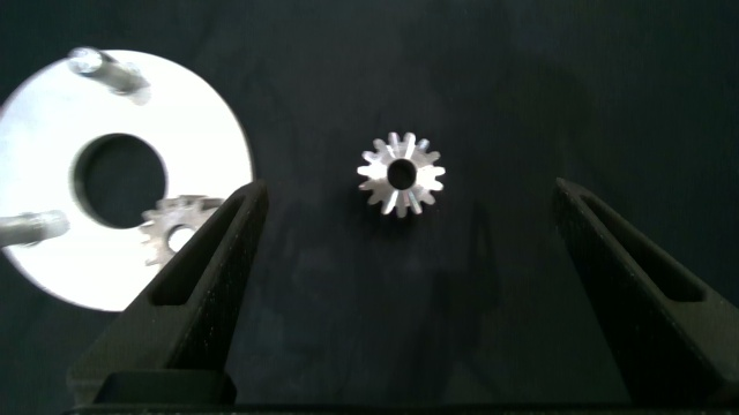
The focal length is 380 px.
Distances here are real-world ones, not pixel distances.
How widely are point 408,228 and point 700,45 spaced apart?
195mm

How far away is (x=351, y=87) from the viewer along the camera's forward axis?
0.677 ft

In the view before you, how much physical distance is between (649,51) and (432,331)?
0.20m

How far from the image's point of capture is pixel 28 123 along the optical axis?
7.64 inches

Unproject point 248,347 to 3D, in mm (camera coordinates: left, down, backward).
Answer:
(71, 78, -209)

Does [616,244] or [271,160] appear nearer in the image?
[616,244]

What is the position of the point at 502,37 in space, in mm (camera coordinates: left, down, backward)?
(-71, -95, -207)

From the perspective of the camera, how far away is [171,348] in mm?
67

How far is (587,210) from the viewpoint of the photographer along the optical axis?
0.346 feet

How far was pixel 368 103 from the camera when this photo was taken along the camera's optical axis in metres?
0.21

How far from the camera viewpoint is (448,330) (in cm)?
21.2

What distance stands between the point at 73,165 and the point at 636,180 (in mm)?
310

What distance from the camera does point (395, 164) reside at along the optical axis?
0.608ft

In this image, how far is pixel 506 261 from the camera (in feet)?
0.69

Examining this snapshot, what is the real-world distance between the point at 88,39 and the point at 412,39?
0.18 metres

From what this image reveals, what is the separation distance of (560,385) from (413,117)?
17.5cm

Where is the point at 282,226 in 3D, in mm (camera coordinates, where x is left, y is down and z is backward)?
(51, 10, -208)

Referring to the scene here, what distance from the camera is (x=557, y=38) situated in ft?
0.68

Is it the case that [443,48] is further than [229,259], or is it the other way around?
[443,48]

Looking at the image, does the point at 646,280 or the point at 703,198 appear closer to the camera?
the point at 646,280

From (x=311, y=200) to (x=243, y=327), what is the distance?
81mm
